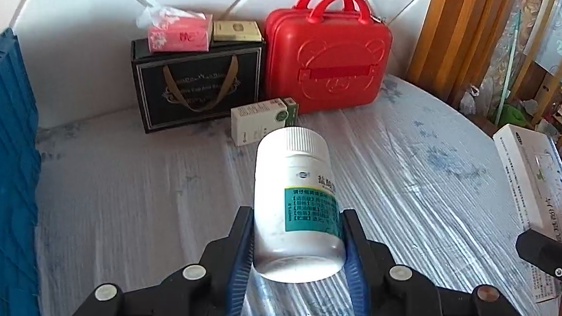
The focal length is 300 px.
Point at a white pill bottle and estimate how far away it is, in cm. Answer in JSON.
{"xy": [299, 244], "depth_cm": 9.3}
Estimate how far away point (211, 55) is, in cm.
55.6
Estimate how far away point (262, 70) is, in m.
0.644
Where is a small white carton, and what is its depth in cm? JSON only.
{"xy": [544, 201], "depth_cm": 13.6}
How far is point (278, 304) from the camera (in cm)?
38.2
